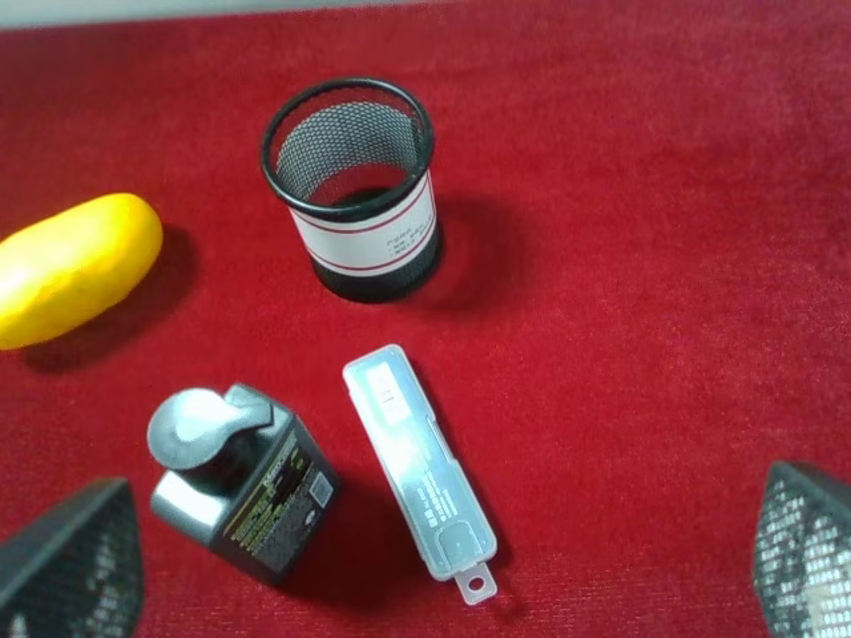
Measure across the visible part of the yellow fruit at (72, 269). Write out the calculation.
Actual size: about 6.1 cm
Edges: (50, 216), (93, 317)
Size in the image = sqrt((93 - 50)^2 + (317 - 216)^2) = 110 px
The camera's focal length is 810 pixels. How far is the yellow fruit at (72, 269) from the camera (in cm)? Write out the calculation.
Distance = focal length * actual size / size in the image = 810 * 6.1 / 110 = 44.9 cm
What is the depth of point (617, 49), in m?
0.551
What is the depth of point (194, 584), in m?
0.412
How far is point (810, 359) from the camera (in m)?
0.434
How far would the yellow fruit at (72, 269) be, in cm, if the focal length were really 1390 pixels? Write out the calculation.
Distance = focal length * actual size / size in the image = 1390 * 6.1 / 110 = 77.1 cm
